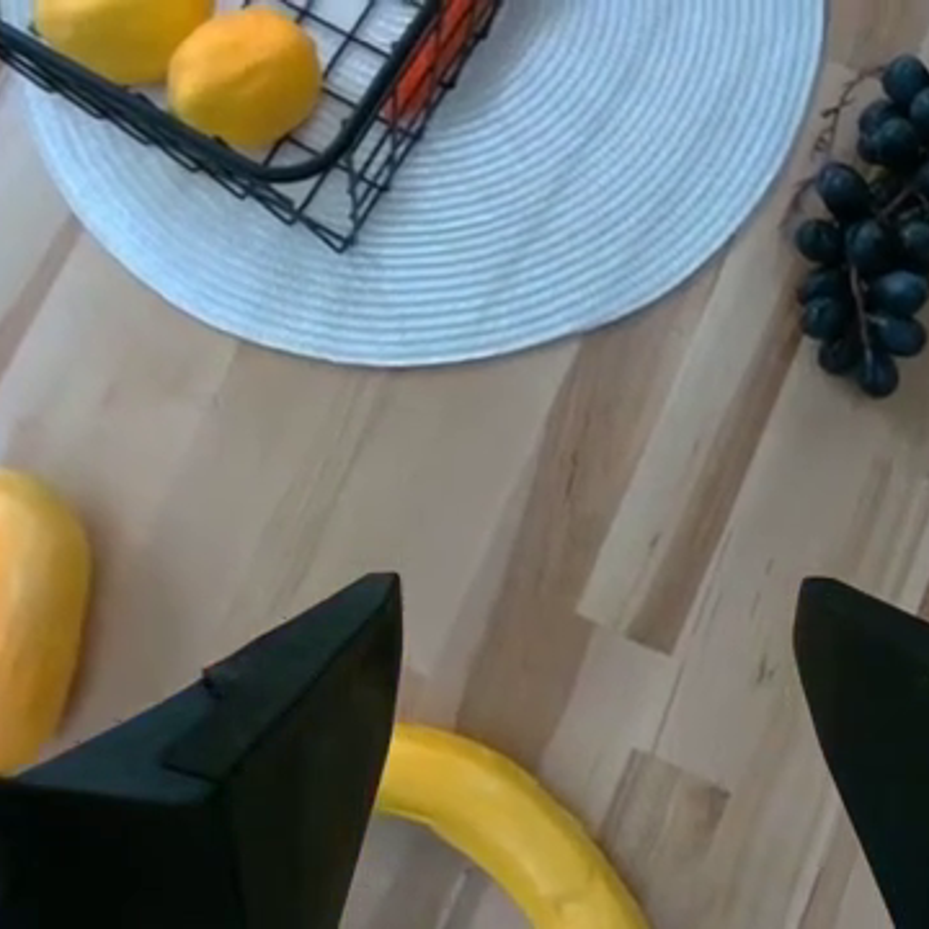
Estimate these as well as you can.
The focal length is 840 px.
Which gripper-frame move puts the fingers right at the banana? Answer: 41mm left, 161mm down, 155mm forward
Could you tell me the side and height adjustment to line the gripper up with the lemon at [243, 76]? Answer: 131mm left, 91mm up
How far forward, along the gripper's axis, is the lemon at [243, 76] from the tips of the jaws? Answer: Roughly 274mm
